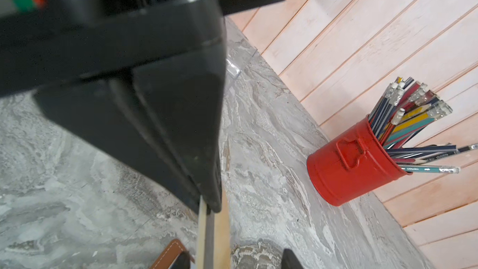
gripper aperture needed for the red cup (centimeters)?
11.3 cm
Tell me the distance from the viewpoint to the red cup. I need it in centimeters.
It's about 33.3 cm away.
